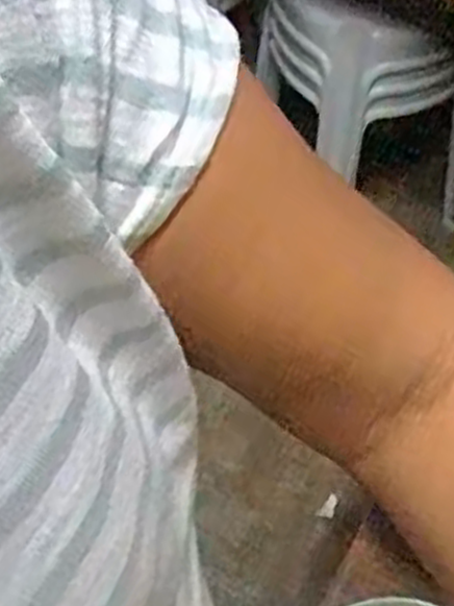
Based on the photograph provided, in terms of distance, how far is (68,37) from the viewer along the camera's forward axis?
17.4 centimetres

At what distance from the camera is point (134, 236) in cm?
20.5

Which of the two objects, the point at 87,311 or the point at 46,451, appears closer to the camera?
the point at 46,451

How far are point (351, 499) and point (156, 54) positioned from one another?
1281mm

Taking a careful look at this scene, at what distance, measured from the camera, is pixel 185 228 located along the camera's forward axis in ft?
0.879

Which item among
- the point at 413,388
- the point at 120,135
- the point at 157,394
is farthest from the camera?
the point at 413,388

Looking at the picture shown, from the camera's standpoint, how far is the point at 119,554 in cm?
19.4

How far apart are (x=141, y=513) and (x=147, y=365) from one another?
3.9 cm

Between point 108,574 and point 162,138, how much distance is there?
3.97 inches

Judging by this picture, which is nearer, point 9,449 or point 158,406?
point 9,449

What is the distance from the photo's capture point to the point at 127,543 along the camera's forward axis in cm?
19.7

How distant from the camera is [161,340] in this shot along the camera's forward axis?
0.729 feet

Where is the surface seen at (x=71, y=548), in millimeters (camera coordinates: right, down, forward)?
(-33, 52, 183)

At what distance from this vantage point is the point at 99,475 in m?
0.188

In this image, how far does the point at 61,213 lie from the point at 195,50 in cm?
6.0

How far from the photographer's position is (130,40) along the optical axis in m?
0.188

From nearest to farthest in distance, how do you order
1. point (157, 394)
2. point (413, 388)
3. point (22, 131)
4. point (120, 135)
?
point (22, 131) → point (120, 135) → point (157, 394) → point (413, 388)

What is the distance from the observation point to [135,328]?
211mm

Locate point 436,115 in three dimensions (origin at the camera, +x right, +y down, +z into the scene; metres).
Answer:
(0.334, -0.299, 1.301)

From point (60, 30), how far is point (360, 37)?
1226mm

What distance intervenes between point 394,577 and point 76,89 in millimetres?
781

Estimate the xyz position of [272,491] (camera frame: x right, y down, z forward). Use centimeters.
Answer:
(7.4, 30.4, 136.4)

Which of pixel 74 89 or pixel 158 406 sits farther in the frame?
pixel 158 406
